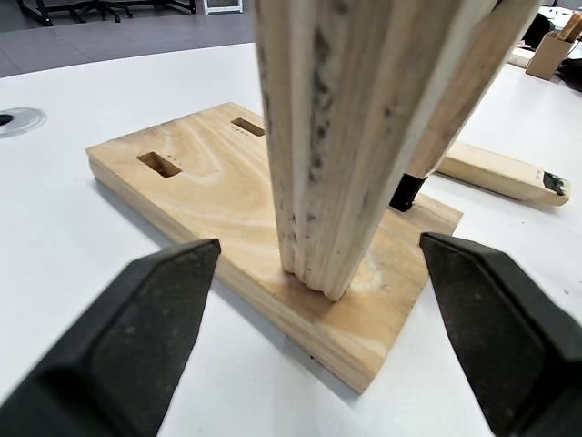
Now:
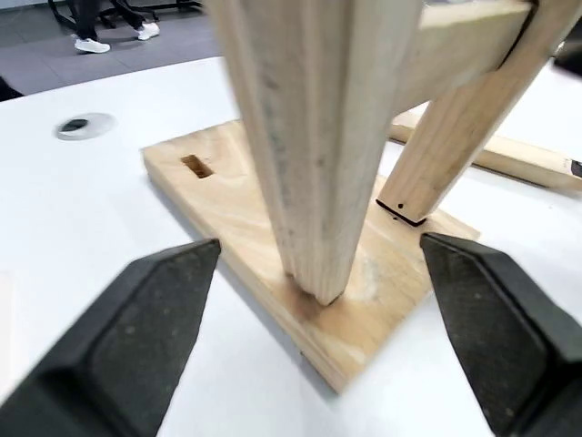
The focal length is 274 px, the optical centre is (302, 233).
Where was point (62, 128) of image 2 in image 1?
out of view
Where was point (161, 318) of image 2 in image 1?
on the gripper
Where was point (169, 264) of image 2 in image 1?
on the gripper
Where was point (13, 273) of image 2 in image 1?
out of view
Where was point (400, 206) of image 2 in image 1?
moved
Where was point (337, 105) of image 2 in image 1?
moved
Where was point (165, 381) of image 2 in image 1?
on the gripper
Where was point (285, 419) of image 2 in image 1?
out of view
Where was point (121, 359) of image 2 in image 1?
on the gripper
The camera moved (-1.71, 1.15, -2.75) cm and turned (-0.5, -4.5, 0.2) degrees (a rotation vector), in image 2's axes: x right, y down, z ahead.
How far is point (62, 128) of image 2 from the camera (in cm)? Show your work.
Same point in image 1: out of view, so can't triangulate
Depth by eye: about 29.4 cm
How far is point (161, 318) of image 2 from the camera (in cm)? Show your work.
Same point in image 1: it moves with the camera, so can't triangulate
Depth by eye: about 6.4 cm
